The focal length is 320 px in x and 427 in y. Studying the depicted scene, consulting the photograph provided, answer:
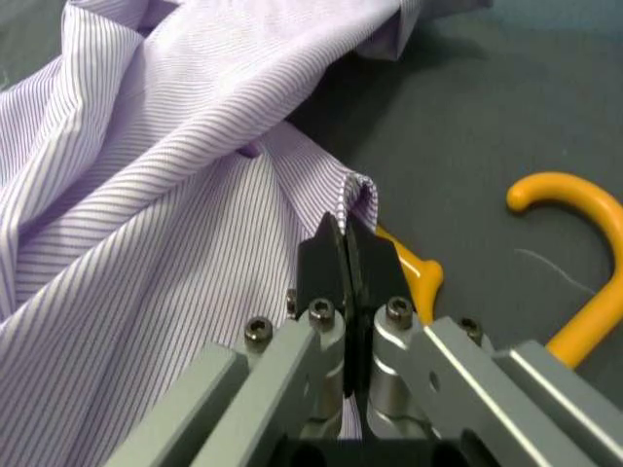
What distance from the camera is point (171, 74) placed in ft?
0.613

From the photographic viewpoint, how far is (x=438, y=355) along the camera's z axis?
74 millimetres

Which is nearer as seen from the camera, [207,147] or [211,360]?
[211,360]

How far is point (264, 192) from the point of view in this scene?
15.2 cm

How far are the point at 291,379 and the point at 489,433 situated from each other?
0.041 m

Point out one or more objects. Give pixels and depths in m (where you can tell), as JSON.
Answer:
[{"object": "dark grey seat cushion", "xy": [467, 117]}, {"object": "lilac pinstriped cotton shirt", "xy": [165, 185], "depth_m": 0.133}, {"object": "yellow plastic clothes hanger", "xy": [583, 210]}]

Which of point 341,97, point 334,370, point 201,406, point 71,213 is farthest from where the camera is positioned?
point 341,97

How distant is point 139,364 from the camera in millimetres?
123

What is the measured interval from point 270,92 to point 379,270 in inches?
3.50

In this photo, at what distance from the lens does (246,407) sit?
6.3cm

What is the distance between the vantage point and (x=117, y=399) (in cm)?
11.9

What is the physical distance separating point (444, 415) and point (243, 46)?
0.177 m

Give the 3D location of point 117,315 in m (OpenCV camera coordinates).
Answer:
(-0.073, 0.023, 0.120)

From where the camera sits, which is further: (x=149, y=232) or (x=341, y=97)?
(x=341, y=97)

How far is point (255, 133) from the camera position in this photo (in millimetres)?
155

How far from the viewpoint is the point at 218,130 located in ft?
0.465

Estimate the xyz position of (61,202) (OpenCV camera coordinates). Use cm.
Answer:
(-10.9, -1.1, 13.8)

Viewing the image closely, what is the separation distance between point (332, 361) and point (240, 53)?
0.151 metres
